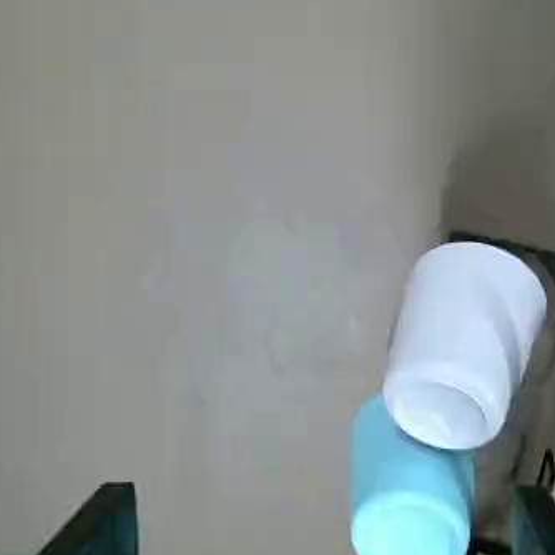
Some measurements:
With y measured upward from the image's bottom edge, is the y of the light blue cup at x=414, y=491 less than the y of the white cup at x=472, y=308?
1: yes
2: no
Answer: 1
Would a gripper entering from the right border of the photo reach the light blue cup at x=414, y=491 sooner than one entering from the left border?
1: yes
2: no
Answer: 1
